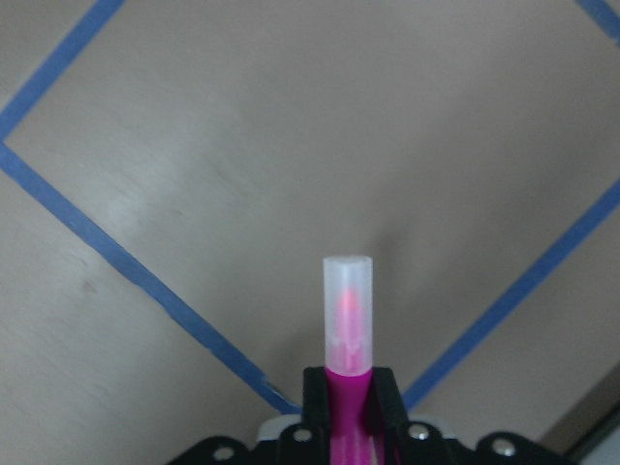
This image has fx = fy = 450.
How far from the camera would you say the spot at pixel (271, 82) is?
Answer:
Roughly 21.2 cm.
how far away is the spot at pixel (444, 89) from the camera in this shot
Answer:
Roughly 21.3 cm.
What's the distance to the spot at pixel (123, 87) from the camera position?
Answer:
Roughly 21.2 cm.
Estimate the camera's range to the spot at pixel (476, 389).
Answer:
Roughly 23.0 cm.
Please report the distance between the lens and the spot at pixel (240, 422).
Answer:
Roughly 23.3 cm.
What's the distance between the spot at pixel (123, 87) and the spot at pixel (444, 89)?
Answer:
Roughly 15.2 cm.
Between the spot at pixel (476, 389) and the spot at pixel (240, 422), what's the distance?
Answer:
Roughly 12.2 cm.
